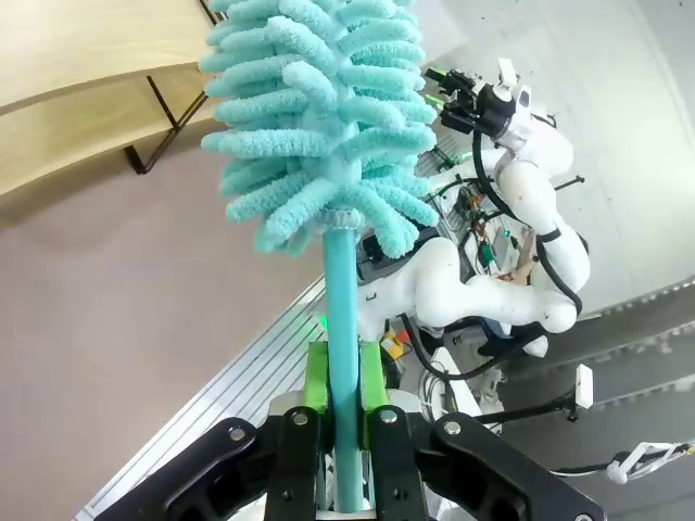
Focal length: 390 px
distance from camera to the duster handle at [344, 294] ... 11 centimeters
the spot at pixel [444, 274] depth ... 96 centimeters
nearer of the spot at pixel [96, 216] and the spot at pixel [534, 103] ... The spot at pixel [96, 216]
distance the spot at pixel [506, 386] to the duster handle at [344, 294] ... 396 centimeters
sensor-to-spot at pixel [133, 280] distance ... 62 centimeters
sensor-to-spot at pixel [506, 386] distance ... 355 centimeters
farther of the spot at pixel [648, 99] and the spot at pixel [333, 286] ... The spot at pixel [648, 99]
